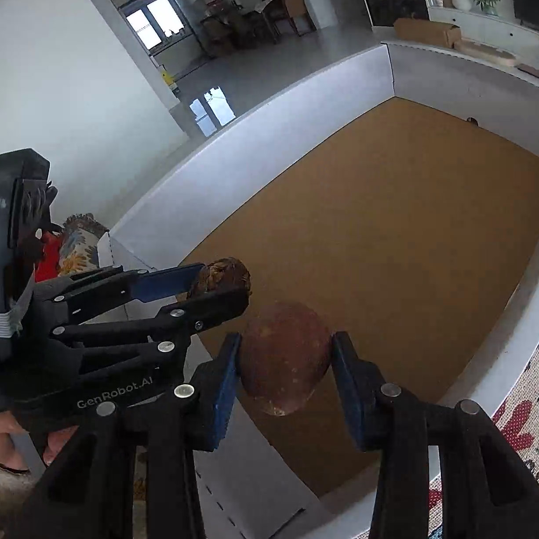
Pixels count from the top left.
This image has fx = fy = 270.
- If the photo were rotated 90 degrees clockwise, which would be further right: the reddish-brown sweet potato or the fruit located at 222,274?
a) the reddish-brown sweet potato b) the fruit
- b) the fruit
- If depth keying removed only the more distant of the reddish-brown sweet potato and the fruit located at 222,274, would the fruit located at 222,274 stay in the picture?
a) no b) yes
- a) no
